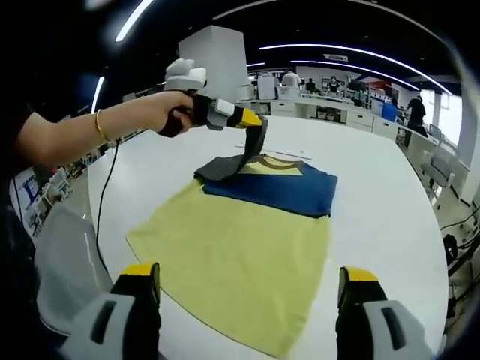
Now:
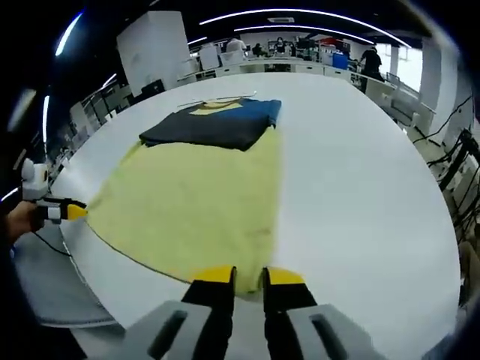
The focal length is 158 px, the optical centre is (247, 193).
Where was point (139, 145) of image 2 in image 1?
[194, 185]
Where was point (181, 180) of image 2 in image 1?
[239, 252]
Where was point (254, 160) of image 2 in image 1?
[306, 252]
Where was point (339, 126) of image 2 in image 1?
[382, 218]
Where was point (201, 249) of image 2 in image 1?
[250, 320]
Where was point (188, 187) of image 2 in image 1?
[246, 263]
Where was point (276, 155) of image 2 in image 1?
[324, 250]
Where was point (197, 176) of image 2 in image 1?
[255, 253]
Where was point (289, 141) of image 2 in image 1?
[338, 234]
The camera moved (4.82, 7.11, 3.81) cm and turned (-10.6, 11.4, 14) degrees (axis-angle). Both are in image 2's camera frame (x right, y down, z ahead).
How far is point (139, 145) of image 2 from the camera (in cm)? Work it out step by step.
Match in image 1: (194, 185)
Lens distortion: too large to triangulate
Depth by eye ~ 32.0 cm
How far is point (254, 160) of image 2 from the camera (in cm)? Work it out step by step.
Match in image 1: (306, 252)
Lens distortion: too large to triangulate
Depth by eye ~ 20.6 cm
